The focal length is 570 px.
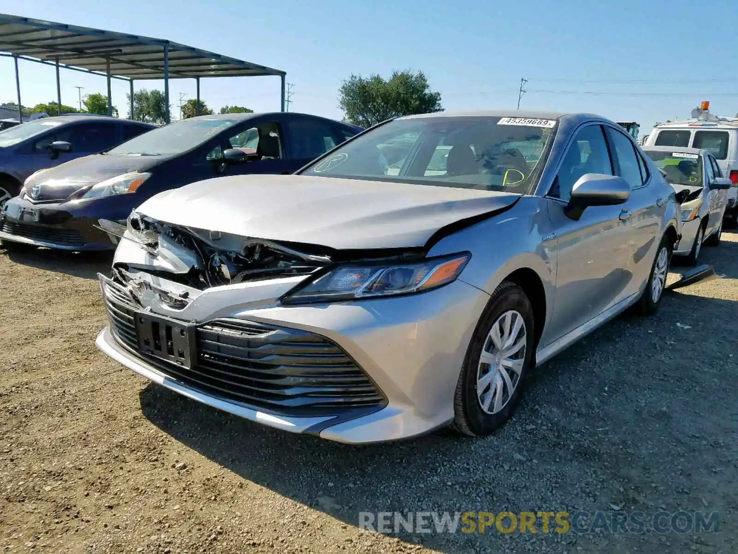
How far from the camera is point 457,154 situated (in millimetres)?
3250

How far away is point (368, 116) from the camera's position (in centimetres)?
5872

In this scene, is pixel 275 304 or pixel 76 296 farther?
pixel 76 296

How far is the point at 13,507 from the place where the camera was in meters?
2.03

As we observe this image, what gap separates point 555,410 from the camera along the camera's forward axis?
2.97 meters

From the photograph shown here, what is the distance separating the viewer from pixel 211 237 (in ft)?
7.68

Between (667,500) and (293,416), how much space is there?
1514 mm

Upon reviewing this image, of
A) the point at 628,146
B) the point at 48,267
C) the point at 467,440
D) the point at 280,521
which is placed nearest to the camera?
the point at 280,521

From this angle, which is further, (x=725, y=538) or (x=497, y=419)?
(x=497, y=419)

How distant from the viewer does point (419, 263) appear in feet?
6.98

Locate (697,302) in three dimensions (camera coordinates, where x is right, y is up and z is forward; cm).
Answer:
(313, -24, 542)

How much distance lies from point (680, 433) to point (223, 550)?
2230 millimetres

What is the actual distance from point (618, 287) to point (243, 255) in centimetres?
267

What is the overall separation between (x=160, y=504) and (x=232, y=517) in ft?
0.92

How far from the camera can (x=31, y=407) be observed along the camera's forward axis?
2.72 meters

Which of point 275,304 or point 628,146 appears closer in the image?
point 275,304

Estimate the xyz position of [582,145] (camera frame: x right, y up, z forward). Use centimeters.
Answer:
(126, 78, 336)

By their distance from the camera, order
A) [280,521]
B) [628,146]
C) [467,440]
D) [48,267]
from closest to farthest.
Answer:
1. [280,521]
2. [467,440]
3. [628,146]
4. [48,267]

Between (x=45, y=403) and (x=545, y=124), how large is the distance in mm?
3030

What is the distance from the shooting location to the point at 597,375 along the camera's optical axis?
349 cm

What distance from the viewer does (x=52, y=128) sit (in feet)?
24.1

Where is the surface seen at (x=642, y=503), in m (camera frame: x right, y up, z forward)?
(1.07, -0.88, 2.22)

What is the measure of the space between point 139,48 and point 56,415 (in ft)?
47.1
